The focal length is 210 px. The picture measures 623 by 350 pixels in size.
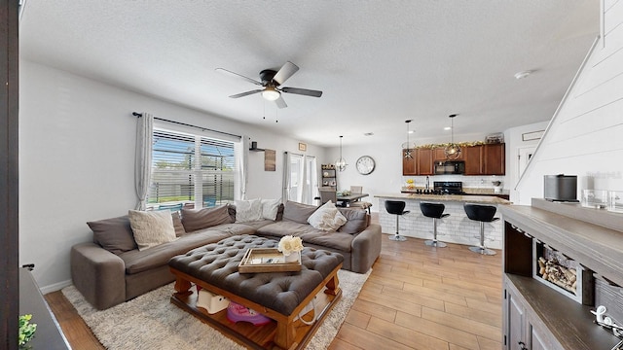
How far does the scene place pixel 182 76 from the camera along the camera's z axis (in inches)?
100.0

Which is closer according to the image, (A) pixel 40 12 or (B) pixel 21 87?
(A) pixel 40 12

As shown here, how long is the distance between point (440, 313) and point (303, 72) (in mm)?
2873

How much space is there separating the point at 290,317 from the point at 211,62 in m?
2.49

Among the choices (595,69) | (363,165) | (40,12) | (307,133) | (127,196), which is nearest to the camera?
(595,69)

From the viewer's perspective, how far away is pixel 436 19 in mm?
1638

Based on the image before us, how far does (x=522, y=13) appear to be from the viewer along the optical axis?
61.6 inches

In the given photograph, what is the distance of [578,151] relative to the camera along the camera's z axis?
1207mm

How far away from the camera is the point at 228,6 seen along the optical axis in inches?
59.6

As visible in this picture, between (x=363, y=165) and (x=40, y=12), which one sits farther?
(x=363, y=165)

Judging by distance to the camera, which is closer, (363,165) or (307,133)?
(307,133)

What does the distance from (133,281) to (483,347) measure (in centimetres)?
318

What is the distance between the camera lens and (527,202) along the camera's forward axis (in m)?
1.90

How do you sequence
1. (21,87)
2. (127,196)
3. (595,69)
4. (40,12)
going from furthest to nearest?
1. (127,196)
2. (21,87)
3. (40,12)
4. (595,69)

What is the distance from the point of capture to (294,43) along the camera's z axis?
1923 millimetres

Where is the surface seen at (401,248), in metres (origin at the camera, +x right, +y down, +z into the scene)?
(1.60, 1.31, 3.74)

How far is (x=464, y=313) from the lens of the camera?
199 cm

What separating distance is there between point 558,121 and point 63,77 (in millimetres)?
4679

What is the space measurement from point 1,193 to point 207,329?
1.75 meters

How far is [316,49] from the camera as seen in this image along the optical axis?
2.02 metres

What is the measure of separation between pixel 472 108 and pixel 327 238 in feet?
11.3

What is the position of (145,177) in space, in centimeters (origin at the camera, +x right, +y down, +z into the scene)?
(-239, 4, 302)

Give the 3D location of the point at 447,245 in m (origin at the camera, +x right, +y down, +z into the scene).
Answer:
(2.52, 1.31, 3.89)
